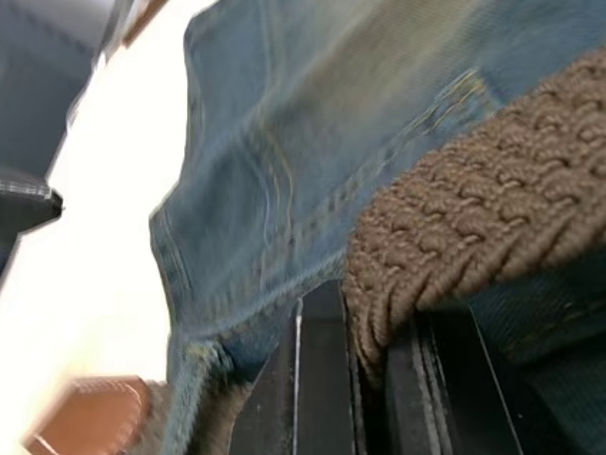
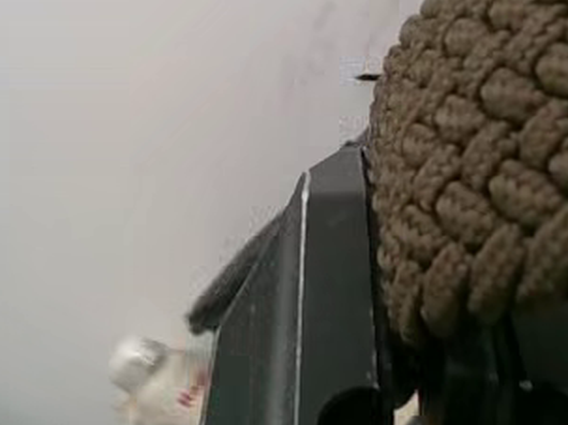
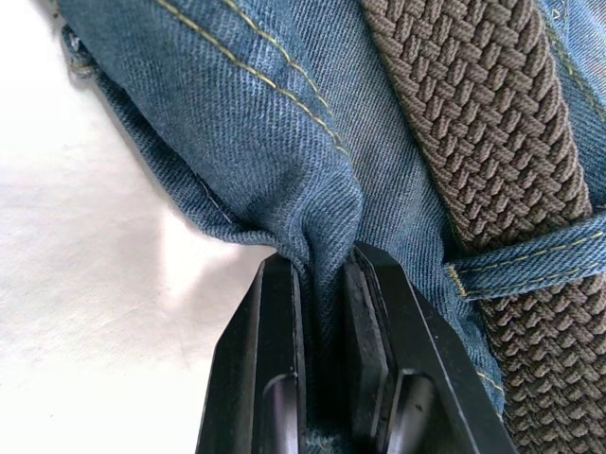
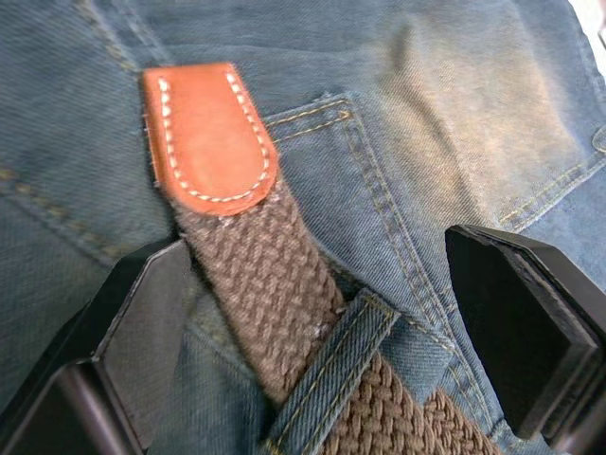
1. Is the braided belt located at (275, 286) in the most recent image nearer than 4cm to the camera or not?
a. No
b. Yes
a.
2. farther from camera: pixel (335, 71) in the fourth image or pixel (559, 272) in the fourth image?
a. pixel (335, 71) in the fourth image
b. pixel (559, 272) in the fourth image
a.
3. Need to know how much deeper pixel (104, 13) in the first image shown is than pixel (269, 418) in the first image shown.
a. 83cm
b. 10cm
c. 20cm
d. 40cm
a.
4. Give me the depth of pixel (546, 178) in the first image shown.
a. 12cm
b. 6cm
b.
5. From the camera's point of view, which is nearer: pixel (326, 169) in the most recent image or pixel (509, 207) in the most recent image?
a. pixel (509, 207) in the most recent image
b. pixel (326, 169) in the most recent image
b.
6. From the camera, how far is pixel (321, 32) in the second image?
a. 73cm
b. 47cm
a.
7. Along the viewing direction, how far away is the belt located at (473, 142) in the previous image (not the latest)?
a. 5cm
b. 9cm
b.
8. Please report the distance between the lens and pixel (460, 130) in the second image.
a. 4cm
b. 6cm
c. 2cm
b.
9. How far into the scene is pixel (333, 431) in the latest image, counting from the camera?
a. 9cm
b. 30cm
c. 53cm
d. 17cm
a.
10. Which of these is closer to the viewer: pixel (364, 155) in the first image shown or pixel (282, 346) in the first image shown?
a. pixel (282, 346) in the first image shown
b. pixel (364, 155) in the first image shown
a.
